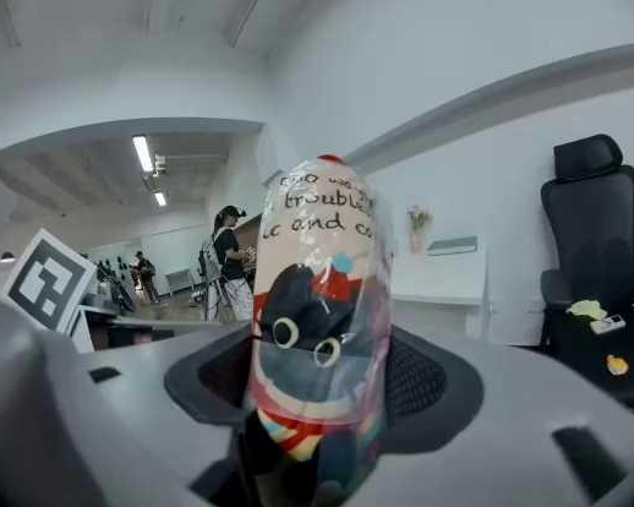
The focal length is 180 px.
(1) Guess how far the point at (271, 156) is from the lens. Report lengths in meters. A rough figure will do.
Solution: 1.5 m
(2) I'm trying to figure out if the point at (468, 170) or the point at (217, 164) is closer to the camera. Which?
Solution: the point at (468, 170)
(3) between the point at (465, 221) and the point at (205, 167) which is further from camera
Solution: the point at (205, 167)
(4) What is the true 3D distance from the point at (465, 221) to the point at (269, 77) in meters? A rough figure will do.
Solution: 2.2 m
